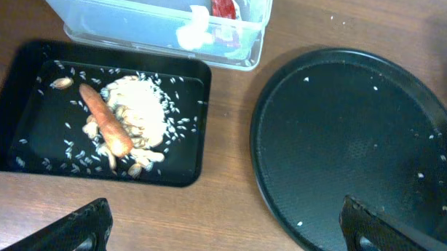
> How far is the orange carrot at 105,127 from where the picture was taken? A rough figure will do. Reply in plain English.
The orange carrot at 105,127 sits 310mm from the camera.
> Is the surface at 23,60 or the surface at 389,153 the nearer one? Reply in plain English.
For the surface at 23,60 versus the surface at 389,153, closer to the camera is the surface at 23,60.
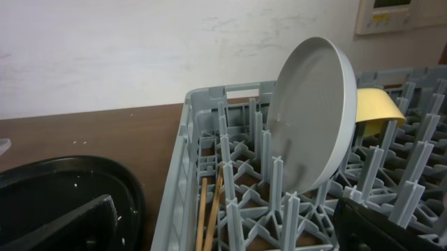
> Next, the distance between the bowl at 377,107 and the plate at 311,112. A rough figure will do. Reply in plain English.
The actual distance between the bowl at 377,107 and the plate at 311,112 is close to 82mm.
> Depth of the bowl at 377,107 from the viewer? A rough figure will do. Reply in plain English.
In camera coordinates, the bowl at 377,107 has a depth of 276mm.
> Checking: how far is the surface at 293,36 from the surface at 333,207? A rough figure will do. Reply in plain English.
A straight line from the surface at 293,36 to the surface at 333,207 would be 416mm long.
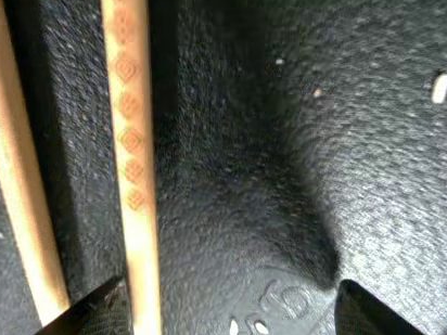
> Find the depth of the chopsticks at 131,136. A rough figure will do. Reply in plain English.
The z-distance from the camera to the chopsticks at 131,136 is 76mm.
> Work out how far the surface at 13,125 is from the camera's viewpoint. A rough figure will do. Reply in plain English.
The z-distance from the camera to the surface at 13,125 is 75mm.
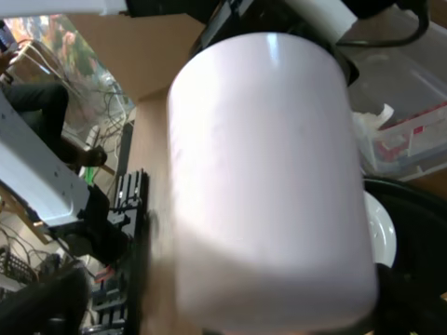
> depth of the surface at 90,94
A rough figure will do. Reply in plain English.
The z-distance from the camera to the surface at 90,94 is 2538mm.
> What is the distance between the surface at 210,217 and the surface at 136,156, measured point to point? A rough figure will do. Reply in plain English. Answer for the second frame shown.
Between the surface at 210,217 and the surface at 136,156, the distance is 228mm.
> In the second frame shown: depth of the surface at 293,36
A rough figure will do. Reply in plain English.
The surface at 293,36 is at a depth of 546mm.
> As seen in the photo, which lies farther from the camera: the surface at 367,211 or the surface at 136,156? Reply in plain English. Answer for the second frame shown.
When the surface at 367,211 and the surface at 136,156 are compared by camera distance, the farther is the surface at 136,156.
